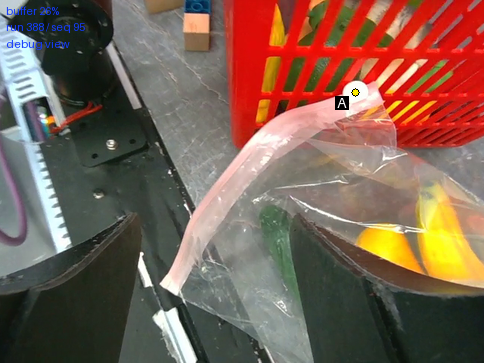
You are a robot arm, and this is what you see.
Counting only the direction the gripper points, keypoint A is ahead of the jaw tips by 105 mm.
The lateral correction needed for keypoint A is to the right.
